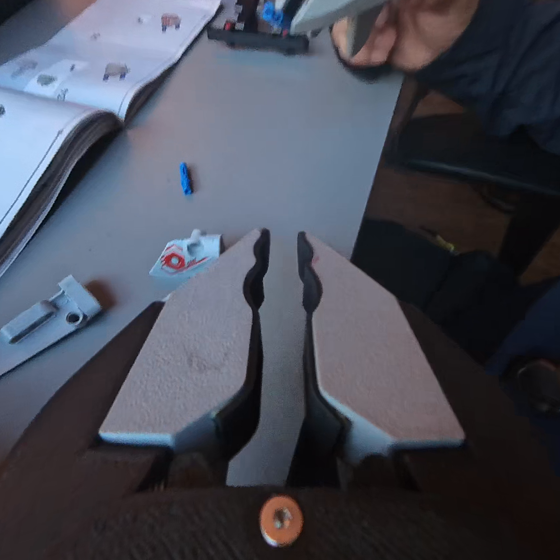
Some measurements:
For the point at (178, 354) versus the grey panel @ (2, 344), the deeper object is the grey panel @ (2, 344).
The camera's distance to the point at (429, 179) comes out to 1250 millimeters.
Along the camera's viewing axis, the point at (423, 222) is 1149 millimeters out.
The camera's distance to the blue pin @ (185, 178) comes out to 225 millimeters.
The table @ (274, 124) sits 258 millimeters from the camera.
